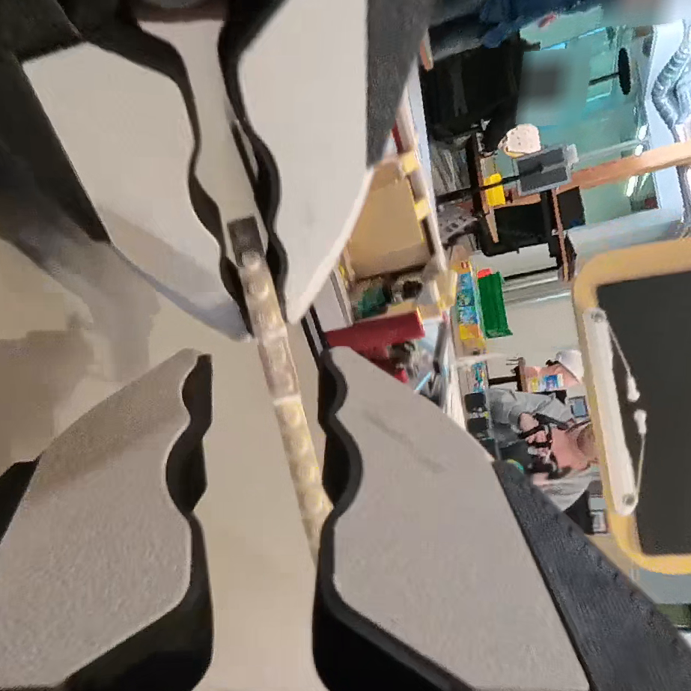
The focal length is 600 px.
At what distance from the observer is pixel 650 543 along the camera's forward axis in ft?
2.080

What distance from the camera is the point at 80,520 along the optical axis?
0.077m

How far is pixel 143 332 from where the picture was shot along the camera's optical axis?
0.186m

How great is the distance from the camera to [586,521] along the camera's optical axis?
263.0 cm

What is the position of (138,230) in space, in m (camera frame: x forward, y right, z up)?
(0.137, -0.049, 0.026)

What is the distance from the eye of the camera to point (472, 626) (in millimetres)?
69

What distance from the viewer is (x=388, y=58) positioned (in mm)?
129

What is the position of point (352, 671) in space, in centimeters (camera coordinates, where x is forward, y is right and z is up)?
(6.9, 0.0, -3.9)

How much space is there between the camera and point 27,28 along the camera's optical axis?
0.105 metres

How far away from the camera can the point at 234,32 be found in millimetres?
122

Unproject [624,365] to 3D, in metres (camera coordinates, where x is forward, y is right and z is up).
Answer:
(0.674, 0.283, -0.026)

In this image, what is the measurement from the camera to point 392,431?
4.02 inches

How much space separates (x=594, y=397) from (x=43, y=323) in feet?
2.037
